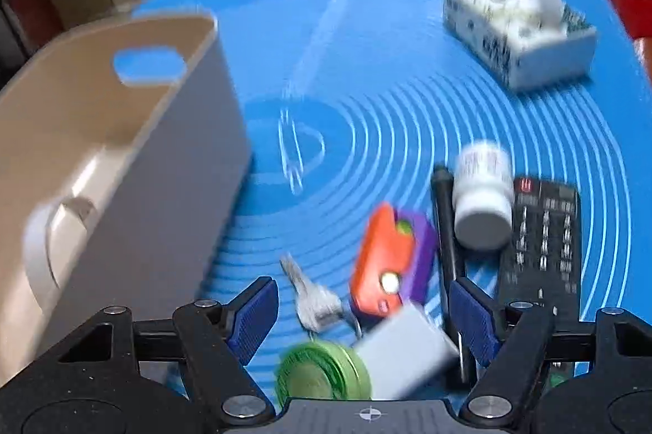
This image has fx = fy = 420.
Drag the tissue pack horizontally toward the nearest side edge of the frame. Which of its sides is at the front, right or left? right
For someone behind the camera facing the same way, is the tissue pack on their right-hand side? yes
